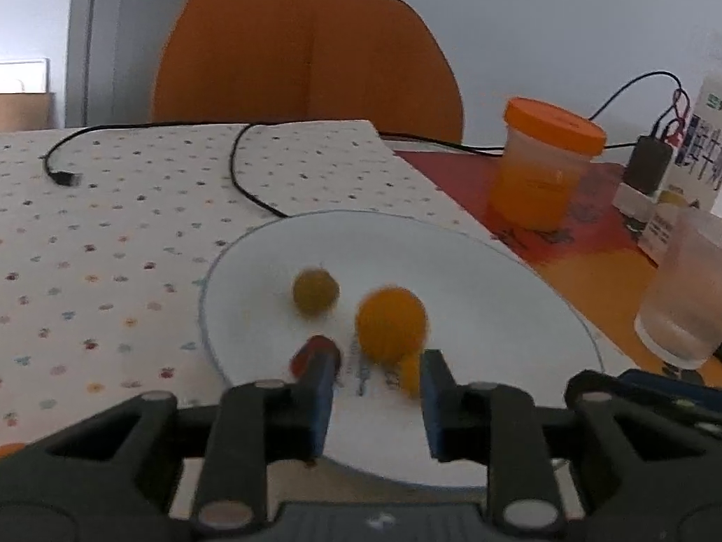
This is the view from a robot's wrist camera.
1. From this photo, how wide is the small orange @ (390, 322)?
Approx. 1.4 in.
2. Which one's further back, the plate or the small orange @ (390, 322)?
The plate.
